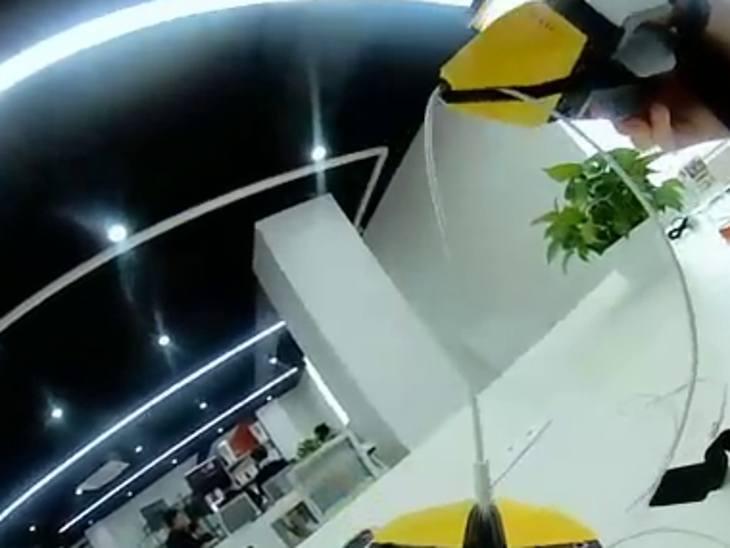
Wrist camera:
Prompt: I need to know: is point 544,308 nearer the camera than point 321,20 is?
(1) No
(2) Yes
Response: 1

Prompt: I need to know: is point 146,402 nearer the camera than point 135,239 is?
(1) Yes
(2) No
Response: 2

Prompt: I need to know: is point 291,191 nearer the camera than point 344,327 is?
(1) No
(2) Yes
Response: 1

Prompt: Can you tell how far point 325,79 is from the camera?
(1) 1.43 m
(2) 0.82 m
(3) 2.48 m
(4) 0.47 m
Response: 3

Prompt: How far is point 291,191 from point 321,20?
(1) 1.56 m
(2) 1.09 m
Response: 1

